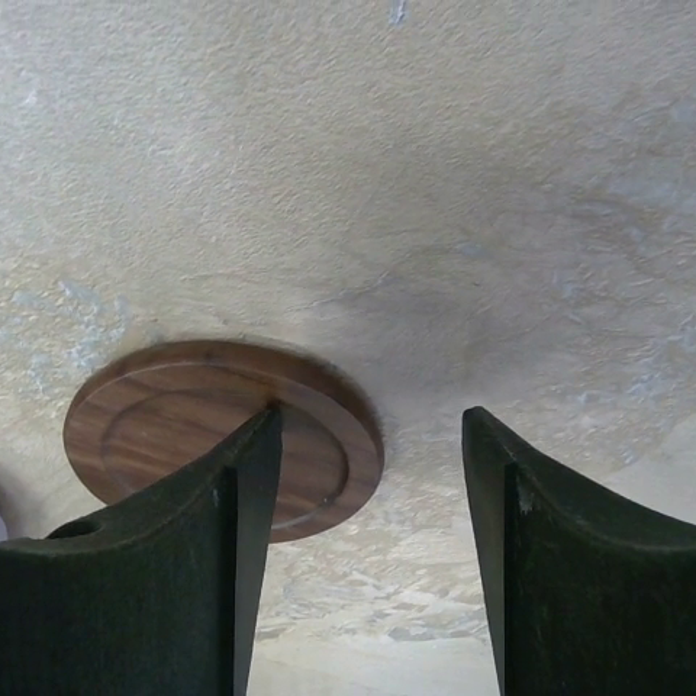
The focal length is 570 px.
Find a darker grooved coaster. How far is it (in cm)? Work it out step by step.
Pixel: (167, 402)
Opposite edges: (73, 399), (382, 470)
Size in pixels = √((382 - 73)² + (470 - 399)²) = 317 px
Actual size ≈ 8.5 cm
Distance = focal length · actual size / size in pixels = 570 · 8.5 / 317 = 15.3 cm
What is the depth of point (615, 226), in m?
0.121
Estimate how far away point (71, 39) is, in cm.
9.3
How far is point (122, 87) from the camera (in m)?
0.098
